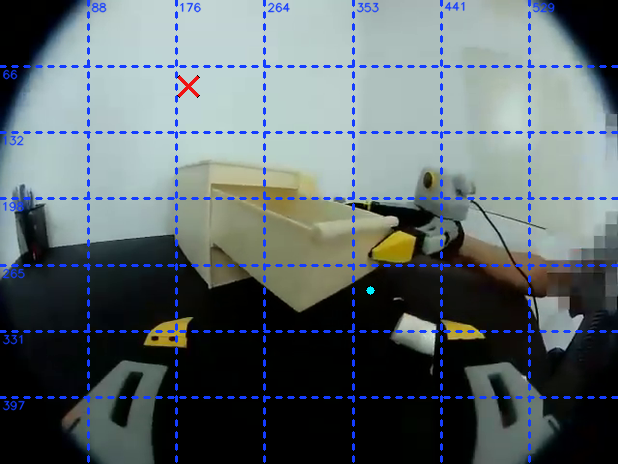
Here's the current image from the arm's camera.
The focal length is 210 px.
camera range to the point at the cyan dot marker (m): 0.262
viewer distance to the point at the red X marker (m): 0.316
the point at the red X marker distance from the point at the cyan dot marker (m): 0.558
